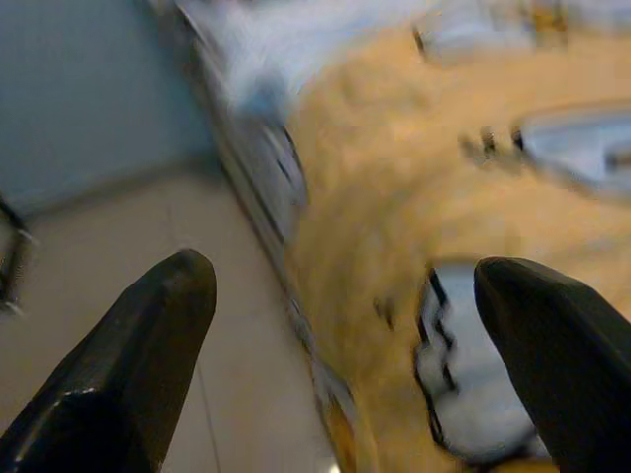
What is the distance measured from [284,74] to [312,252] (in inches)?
9.01

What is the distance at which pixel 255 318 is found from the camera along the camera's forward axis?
923 millimetres

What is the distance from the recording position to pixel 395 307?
0.236 meters

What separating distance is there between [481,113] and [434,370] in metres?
0.163

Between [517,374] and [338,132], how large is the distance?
258mm

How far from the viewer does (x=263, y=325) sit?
2.973 ft

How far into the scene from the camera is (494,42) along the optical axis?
323 mm

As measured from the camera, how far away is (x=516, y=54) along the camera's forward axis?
30.5 centimetres

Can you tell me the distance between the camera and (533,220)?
7.89 inches

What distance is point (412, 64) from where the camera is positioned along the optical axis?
31.8cm

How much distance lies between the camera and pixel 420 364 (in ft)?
0.702

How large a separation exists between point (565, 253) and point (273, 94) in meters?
0.361

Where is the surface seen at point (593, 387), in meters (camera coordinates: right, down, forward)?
(0.045, 0.025, 0.064)

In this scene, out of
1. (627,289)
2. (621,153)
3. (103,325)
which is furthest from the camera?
(621,153)

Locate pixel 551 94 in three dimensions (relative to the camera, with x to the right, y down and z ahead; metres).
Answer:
(0.152, -0.090, 0.256)

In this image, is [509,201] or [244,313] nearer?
[509,201]

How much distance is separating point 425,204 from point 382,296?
0.204 feet

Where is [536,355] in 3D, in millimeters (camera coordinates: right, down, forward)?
(44, 24, 79)

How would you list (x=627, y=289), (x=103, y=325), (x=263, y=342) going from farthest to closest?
(x=263, y=342), (x=627, y=289), (x=103, y=325)

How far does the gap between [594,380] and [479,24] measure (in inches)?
14.65

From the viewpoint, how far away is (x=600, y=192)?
197 millimetres

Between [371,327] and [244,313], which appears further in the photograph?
[244,313]

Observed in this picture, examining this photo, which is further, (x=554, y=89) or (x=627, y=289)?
(x=554, y=89)
